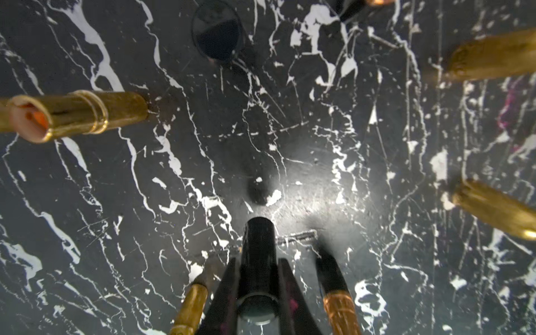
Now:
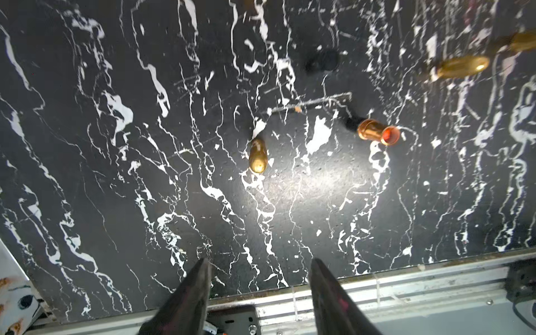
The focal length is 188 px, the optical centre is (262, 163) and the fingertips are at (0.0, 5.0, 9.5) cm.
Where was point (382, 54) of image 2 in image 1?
[357, 181]
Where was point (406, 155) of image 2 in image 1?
[411, 297]
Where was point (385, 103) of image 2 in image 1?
[371, 239]
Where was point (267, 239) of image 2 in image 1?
out of view
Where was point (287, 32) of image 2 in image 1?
[209, 165]
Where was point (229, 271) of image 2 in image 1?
out of view
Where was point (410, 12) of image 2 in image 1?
[398, 122]
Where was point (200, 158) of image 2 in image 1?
[131, 303]
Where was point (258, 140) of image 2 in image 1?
[197, 285]
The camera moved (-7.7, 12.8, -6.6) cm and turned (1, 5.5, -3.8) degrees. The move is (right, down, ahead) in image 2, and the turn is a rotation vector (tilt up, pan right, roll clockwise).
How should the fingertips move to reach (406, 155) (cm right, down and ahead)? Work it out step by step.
Same point in image 1: (411, 297)
Lens distortion: small
With the camera's turn undone = (411, 297) rotated by (-1, -5.5, 3.8) degrees = (377, 302)
Parallax in y = 302 - 155 = 147 px
Pixels from centre = 302 - 163 = 139 px
Depth = (focal length × move down - pixels from centre × move ahead) / parallax = (188 × 12.8 - 139 × (-6.6)) / 147 = (2406.4 - (-917.4)) / 147 = 3323.8 / 147 = 22.6 cm
Right of the camera ≈ 17.5 cm
Down from the camera ≈ -1.0 cm
From the fingertips = (right, down, depth) - fingertips = (17.5, -1.0, 22.6) - (0.0, 5.0, 9.5) = (17.5, -6.0, 13.1) cm
Between the fingers? no
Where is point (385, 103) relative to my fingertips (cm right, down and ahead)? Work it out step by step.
Same point in image 1: (371, 239)
Lens distortion: small
With the camera's turn undone = (371, 239) rotated by (-1, -5.5, 3.8) degrees = (344, 245)
Parallax in y = 245 - 103 = 142 px
Pixels from centre = 245 - 163 = 82 px
Depth = (focal length × move down - pixels from centre × move ahead) / parallax = (188 × 12.8 - 82 × (-6.6)) / 142 = (2406.4 - (-541.2)) / 142 = 2947.6 / 142 = 20.8 cm
Right of the camera ≈ 13.8 cm
Down from the camera ≈ -6.3 cm
From the fingertips = (right, down, depth) - fingertips = (13.8, -6.3, 20.8) - (0.0, 5.0, 9.5) = (13.8, -11.3, 11.3) cm
Between the fingers? no
